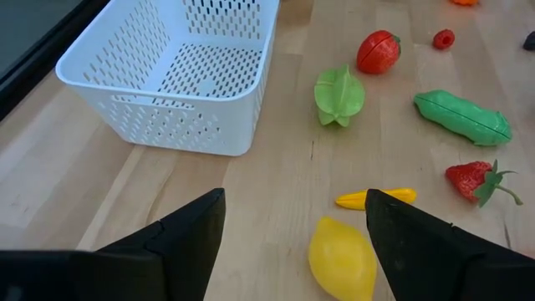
To tow the strawberry located at (474, 176) toward the nearer side edge of the picture, do you pull it left?
No.

In image pixels, stepping by dx = x of the green pod minus x of the yellow lemon moves you which way, left or right?
Right.

To grab the strawberry located at (474, 176) from the side while staying clear of the yellow lemon, approach from its left or right side, camera's view?
Right.

Which side of centre, left or right, is the only one the green pod is absent from?
Left.

Would a student be correct in claiming the camera is closer to the yellow lemon than to the green pod?
Yes.

Reading the image line by line, starting at the top like a page of text, which of the strawberry located at (474, 176) or the green pod comes earlier?
The green pod.

